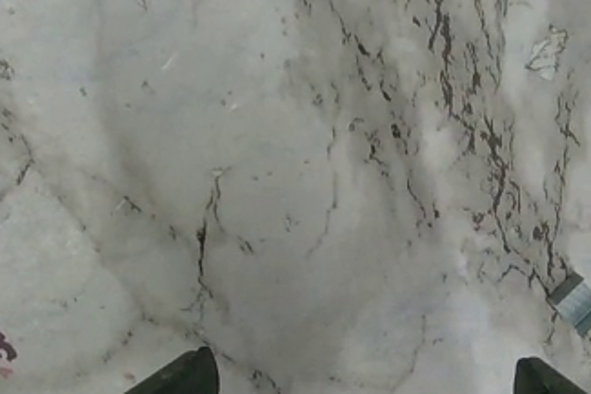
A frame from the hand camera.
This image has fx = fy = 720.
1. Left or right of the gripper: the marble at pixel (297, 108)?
left
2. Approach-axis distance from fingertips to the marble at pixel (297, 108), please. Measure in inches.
1.9 in
